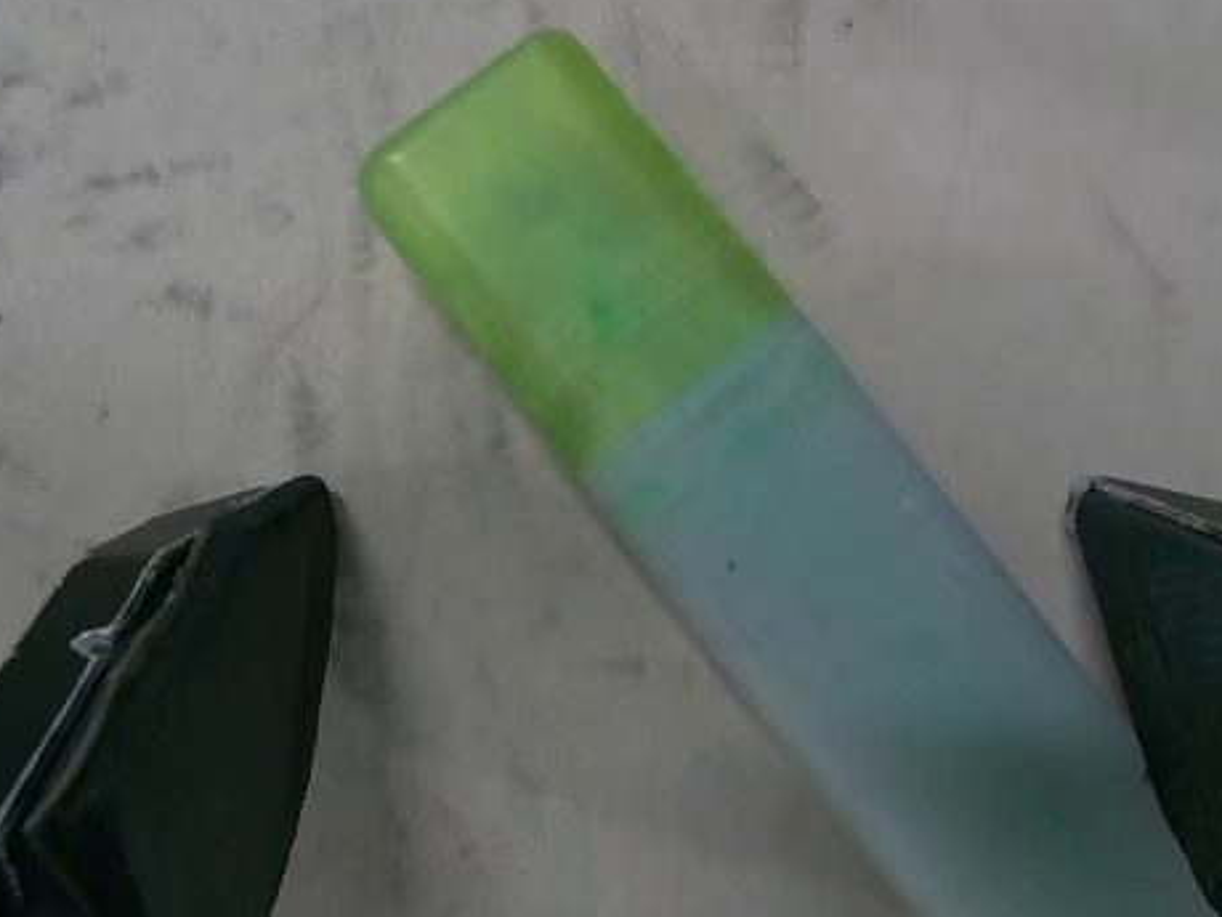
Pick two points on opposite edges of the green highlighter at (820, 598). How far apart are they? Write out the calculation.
Actual size ≈ 2.6 cm
Opposite edges: (726, 673), (948, 498)
Size in the image = √((948 − 726)² + (673 − 498)²) = 283 px
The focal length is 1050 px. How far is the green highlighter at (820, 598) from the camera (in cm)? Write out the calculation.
Distance = focal length × actual size / size in the image = 1050 × 2.6 / 283 = 9.6 cm
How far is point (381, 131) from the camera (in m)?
0.104
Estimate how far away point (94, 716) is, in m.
0.061
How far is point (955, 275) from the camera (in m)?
0.106
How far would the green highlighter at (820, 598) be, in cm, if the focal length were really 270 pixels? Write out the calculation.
Distance = focal length × actual size / size in the image = 270 × 2.6 / 283 = 2.5 cm
